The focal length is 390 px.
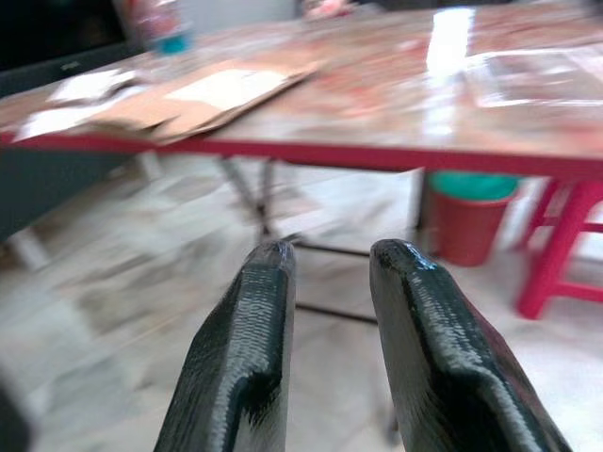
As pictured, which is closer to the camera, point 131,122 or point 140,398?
point 131,122

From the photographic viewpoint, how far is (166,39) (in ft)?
1.605

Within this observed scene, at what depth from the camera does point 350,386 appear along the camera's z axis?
896 millimetres

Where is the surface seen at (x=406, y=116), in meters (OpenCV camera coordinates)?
(0.096, -0.103, 0.355)

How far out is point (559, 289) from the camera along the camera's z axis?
91.3 centimetres

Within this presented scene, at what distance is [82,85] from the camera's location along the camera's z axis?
0.535 meters

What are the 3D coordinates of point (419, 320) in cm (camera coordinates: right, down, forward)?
(1.9, 1.6, 6.4)

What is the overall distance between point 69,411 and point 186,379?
1096 mm

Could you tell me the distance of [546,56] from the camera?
0.465m

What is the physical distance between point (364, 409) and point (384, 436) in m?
0.069

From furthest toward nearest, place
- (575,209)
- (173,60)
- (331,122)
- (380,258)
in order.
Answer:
(575,209)
(173,60)
(331,122)
(380,258)

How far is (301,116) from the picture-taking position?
38.0 cm

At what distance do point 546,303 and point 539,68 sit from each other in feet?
2.375

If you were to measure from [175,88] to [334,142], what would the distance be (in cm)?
27.2

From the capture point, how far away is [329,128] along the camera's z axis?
1.140ft

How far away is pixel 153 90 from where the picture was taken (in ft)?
1.578

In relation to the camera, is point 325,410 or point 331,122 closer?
point 331,122

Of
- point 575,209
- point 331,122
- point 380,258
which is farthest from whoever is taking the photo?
point 575,209

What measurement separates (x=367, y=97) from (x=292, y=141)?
0.131 m

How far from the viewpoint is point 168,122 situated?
1.254 feet

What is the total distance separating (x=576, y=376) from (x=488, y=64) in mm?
764

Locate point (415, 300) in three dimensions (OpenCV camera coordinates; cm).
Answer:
(2.0, 1.3, 6.7)
